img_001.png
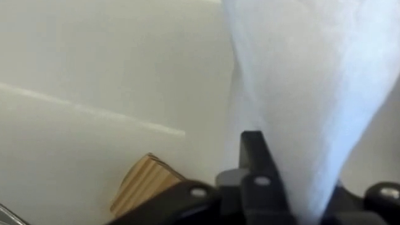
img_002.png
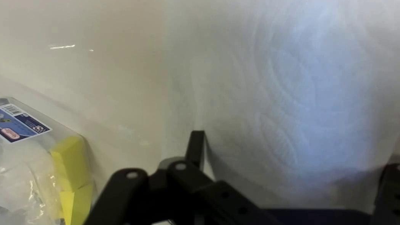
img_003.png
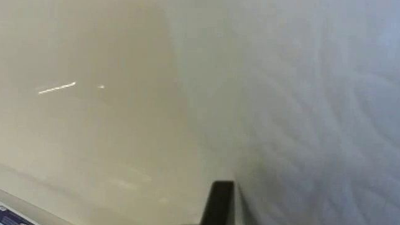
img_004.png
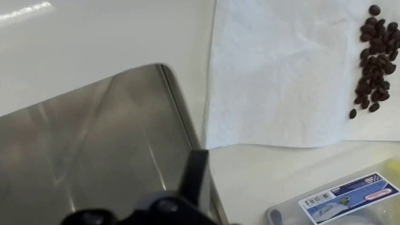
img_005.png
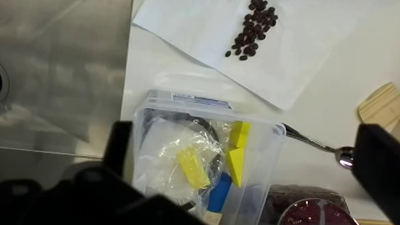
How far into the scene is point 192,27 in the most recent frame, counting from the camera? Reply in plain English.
I'd estimate 58.1 centimeters.

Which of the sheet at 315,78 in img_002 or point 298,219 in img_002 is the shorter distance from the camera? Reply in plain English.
point 298,219 in img_002

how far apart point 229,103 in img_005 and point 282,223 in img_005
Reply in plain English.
Around 19.6 centimeters.

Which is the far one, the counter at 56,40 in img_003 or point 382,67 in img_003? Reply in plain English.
It's the counter at 56,40 in img_003.

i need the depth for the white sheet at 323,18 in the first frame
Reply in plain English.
I'd say 15.2 centimeters.

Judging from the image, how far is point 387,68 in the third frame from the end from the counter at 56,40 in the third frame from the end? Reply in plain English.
approx 17.4 centimeters

